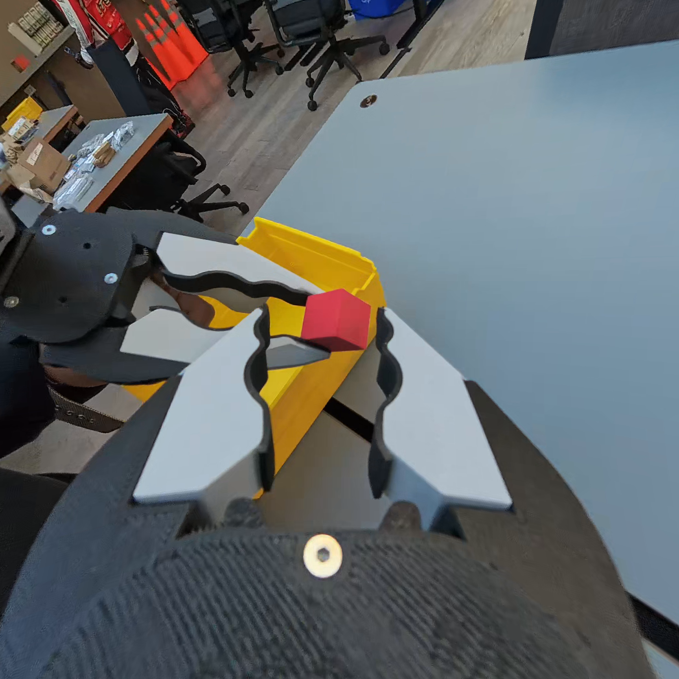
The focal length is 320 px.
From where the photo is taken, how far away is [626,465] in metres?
0.253

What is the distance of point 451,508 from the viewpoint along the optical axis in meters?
0.063

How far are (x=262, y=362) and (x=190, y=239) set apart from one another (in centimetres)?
10.6

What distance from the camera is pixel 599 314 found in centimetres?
30.4

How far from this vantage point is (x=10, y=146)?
56.22 inches

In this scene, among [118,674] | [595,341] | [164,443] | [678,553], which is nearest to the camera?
[118,674]

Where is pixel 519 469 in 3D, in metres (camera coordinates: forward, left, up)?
(0.069, -0.038, -0.027)

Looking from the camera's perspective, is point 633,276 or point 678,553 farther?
point 633,276

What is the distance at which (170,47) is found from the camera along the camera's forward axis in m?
4.158

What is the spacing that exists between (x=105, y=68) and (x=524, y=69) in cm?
215.2

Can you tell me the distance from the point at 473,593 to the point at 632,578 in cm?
28.3

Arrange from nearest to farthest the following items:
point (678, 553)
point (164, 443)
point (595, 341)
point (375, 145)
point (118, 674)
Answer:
point (118, 674), point (164, 443), point (678, 553), point (595, 341), point (375, 145)

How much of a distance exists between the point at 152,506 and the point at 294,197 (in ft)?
1.992

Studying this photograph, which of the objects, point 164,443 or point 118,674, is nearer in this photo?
point 118,674

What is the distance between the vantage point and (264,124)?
2653 mm

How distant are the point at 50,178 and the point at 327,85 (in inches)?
80.92

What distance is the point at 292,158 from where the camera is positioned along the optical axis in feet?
7.262

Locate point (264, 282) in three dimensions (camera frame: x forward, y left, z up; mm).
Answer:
(169, 42, 31)

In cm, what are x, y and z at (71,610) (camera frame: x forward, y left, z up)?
(4.5, 4.0, -4.0)

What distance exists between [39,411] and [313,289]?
0.716 feet

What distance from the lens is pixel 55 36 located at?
12.216ft

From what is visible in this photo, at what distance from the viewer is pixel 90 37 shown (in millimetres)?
1881

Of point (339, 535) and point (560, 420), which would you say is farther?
point (560, 420)
